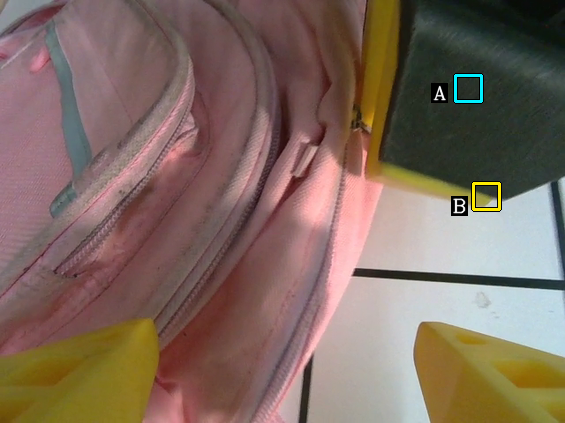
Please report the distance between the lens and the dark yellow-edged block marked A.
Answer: Close to 6.6 cm.
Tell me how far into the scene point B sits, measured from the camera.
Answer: The depth is 9.6 cm.
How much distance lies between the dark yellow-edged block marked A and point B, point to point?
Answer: Estimated: 4.2 cm.
